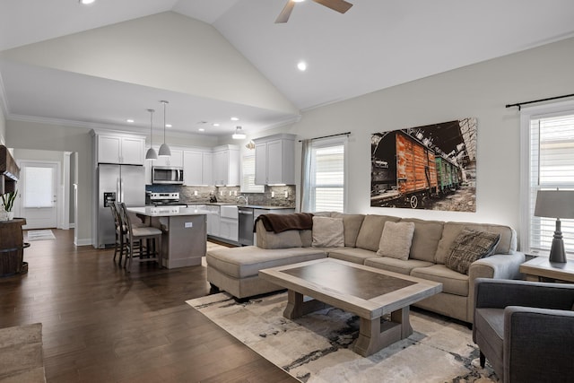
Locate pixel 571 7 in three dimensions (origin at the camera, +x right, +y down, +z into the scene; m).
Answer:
(2.65, -1.71, 3.15)

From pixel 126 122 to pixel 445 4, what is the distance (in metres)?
6.44

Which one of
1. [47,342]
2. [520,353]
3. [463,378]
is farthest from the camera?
[47,342]

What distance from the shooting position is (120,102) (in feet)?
18.6

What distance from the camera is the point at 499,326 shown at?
2125 mm

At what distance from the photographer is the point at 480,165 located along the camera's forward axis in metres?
4.04

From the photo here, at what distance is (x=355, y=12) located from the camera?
4.14 metres

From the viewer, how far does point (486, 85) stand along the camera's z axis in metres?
3.98

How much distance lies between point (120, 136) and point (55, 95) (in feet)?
6.92

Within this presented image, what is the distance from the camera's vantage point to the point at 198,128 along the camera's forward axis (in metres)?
8.16

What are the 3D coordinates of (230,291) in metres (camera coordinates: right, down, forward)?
(-0.66, 1.15, 3.92)

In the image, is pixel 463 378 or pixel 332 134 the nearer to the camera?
pixel 463 378

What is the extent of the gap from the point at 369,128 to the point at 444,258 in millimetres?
2380

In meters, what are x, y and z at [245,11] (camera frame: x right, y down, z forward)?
(-0.60, -2.58, 4.85)

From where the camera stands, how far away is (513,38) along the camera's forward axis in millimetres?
3615

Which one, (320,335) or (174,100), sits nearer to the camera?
(320,335)

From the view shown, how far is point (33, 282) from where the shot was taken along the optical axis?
15.0ft

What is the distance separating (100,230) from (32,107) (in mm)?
2617

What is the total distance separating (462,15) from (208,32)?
365 cm

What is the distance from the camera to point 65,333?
3.00 m

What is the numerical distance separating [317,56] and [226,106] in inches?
72.0

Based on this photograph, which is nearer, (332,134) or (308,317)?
(308,317)

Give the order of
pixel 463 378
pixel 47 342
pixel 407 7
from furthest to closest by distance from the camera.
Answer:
pixel 407 7
pixel 47 342
pixel 463 378
